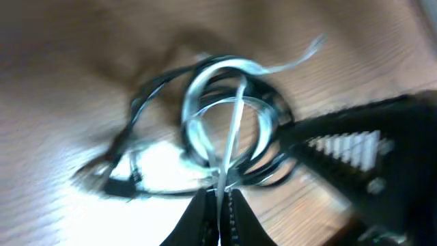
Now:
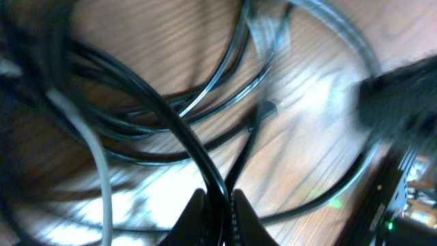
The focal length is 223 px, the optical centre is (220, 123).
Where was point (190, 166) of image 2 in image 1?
[238, 125]
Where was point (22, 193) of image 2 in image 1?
[168, 105]
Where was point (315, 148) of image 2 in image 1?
hidden
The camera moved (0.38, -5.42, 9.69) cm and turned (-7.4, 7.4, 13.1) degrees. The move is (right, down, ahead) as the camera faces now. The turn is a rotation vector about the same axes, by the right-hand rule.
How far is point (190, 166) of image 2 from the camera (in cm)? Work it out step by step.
Match in image 1: (238, 125)
Lens distortion: small
Without the rotation = (238, 125) rotated by (7.4, -7.4, -13.1) degrees = (206, 95)
Shift in y = 95 - 166 = -71 px
Pixels from centre = 95 - 123 = -28 px
Depth = (focal length · move down - pixels from centre · move ahead) / shift = (223 · (-5.42) - (-28) · 9.69) / (-71) = (-1208.66 - (-271.32)) / (-71) = -937.34 / (-71) = 13.2 cm
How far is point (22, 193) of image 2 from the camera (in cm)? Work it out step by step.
Match in image 1: (168, 105)
Lens distortion: small
Without the rotation = (168, 105) rotated by (7.4, -7.4, -13.1) degrees = (129, 91)
Shift in x = 129 - 22 = 107 px
Pixels from centre = 129 - 220 = -91 px
Depth = (focal length · move right - pixels from centre · move ahead) / shift = (223 · 0.38 - (-91) · 9.69) / 107 = (84.74 - (-881.79)) / 107 = 966.53 / 107 = 9.0 cm
